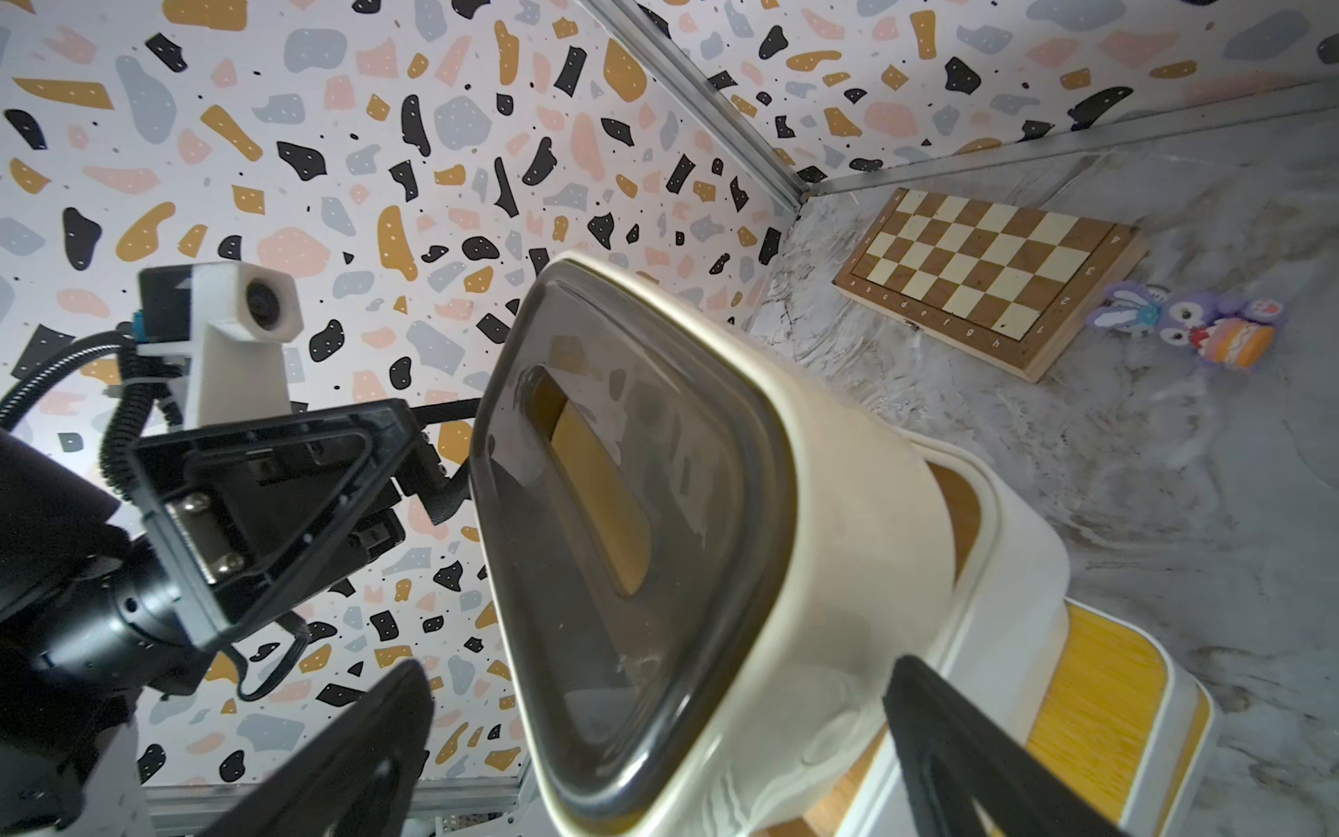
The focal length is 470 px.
(1) What's the camera's distance to the wooden chessboard? Report lengths in centimeters.
Solution: 41.6
(2) The wooden chessboard width? Report lengths in centimeters.
Solution: 12.8
